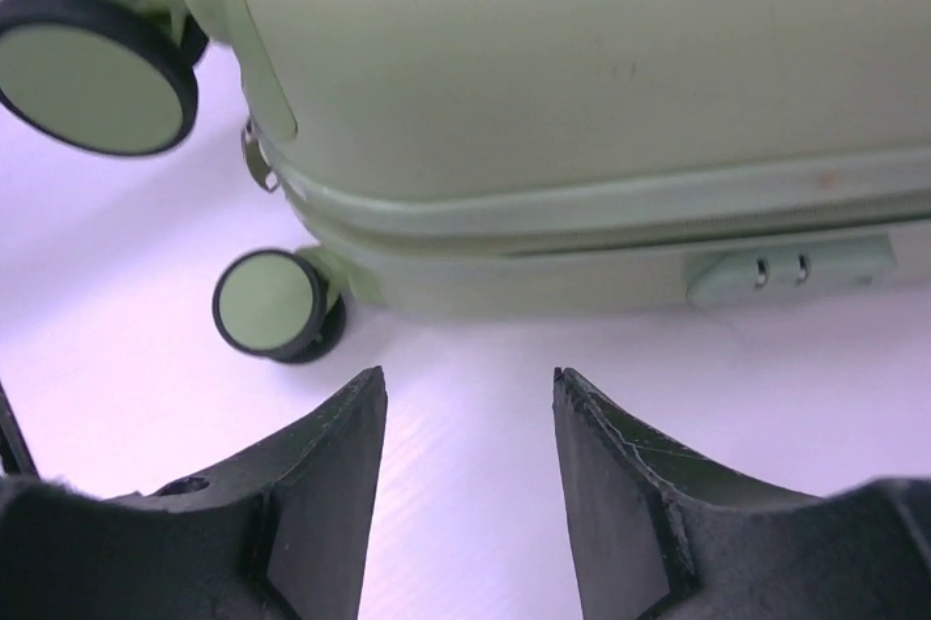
Moving sideways at a steady speed, the green-faced black wheels would exit the picture slowest by heading which way, right or left? right
Want the green-faced black wheels farther from the image centre? Push it from which side, right or left? right
